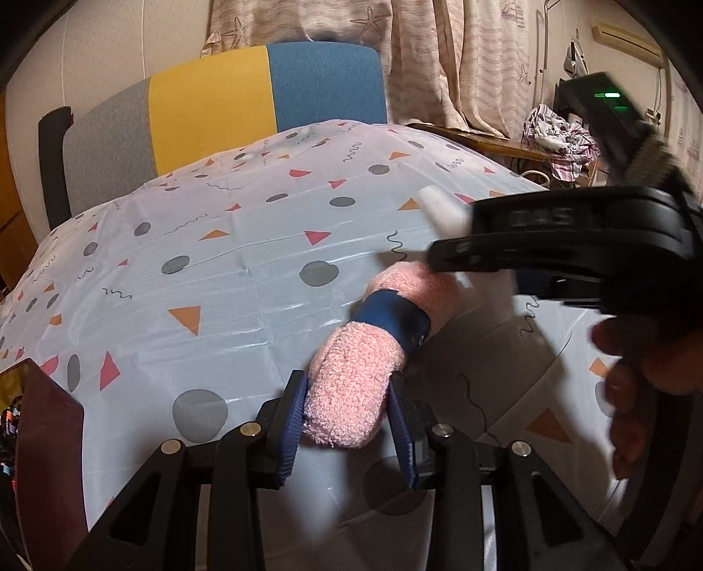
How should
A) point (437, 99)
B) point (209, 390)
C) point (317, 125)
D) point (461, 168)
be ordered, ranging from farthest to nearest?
point (437, 99) > point (317, 125) > point (461, 168) > point (209, 390)

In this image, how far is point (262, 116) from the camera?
24.21 inches

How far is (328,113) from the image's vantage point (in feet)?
2.217

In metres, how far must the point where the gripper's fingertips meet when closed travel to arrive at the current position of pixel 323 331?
0.044

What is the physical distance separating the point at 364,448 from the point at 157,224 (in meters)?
0.394

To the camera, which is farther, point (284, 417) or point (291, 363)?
point (291, 363)

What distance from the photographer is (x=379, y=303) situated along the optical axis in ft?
0.449

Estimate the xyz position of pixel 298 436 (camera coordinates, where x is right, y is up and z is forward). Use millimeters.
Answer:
(-18, -49, 93)

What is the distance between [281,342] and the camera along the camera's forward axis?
160 millimetres

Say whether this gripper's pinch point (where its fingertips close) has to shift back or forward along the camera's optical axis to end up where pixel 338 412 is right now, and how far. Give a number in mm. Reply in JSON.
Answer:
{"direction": "back", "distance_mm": 31}

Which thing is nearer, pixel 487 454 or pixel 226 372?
pixel 487 454

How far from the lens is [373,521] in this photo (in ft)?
0.291

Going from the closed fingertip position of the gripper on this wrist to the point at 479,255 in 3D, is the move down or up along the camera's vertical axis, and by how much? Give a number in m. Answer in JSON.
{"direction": "up", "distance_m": 0.059}

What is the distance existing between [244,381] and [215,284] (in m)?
0.097

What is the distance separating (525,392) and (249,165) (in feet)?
1.882

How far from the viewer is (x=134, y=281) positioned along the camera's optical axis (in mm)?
206

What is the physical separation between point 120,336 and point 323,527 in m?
0.192

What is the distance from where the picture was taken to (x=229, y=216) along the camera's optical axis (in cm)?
29.9

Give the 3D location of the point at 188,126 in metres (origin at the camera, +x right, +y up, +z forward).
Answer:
(-0.449, 0.517, 0.549)

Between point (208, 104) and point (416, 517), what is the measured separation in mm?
909

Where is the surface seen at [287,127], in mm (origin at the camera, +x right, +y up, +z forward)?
(-171, 531, 660)

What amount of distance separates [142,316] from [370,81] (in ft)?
3.036

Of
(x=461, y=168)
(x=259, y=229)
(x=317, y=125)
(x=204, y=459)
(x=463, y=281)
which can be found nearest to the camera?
(x=204, y=459)

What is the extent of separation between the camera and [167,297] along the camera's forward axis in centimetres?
18.7

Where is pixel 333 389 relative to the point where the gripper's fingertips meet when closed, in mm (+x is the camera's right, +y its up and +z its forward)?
(-5, 1, -26)

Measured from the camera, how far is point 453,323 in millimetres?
173

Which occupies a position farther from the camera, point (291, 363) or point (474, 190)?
point (474, 190)
